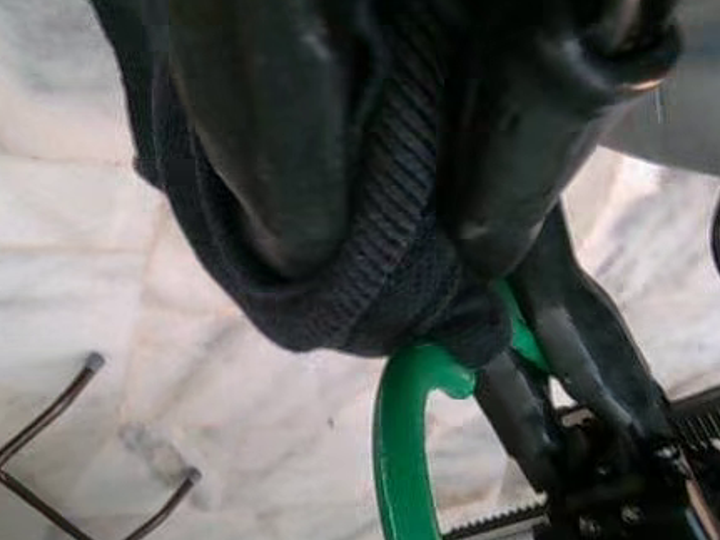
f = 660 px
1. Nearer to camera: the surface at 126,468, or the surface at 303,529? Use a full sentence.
The nearer to the camera, of the surface at 126,468 and the surface at 303,529, is the surface at 126,468.
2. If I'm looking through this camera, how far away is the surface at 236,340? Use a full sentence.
In camera coordinates, the surface at 236,340 has a depth of 3.6 ft.
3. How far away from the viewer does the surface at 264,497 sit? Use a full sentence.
Measured from the camera, the surface at 264,497 is 4.7 ft away.
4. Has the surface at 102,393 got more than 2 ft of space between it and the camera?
yes
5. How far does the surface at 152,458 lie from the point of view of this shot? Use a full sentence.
The surface at 152,458 sits 4.0 ft from the camera.
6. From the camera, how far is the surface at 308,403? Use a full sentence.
The camera sees the surface at 308,403 at a depth of 4.1 ft.
